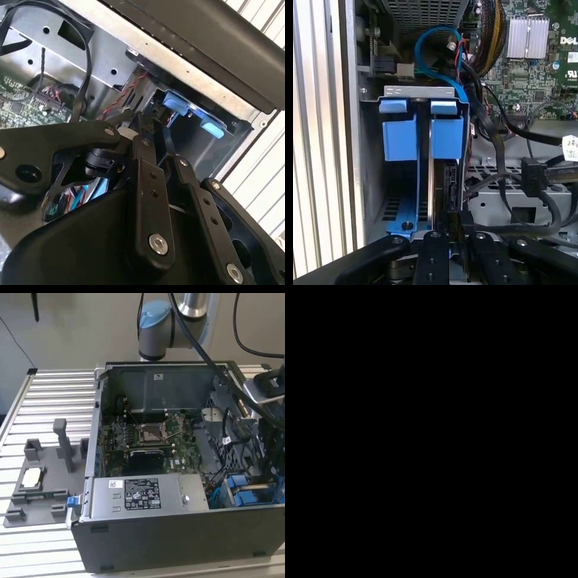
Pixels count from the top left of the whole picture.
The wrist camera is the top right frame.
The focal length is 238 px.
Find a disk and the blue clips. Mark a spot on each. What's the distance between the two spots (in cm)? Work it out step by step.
Disk: pixel (434, 191), depth ≈ 16.9 cm
Blue clips: pixel (400, 134), depth ≈ 15.4 cm
Gap across the image ≈ 4.6 cm
Depth gap = 16.9 - 15.4 = 1.5 cm
Straight-line distance = sqrt(gap across the image^2 + depth gap^2) = sqrt(4.6^2 + 1.5^2) = 4.8 cm
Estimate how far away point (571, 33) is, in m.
0.27
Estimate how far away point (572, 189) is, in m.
0.23
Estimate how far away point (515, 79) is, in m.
0.28
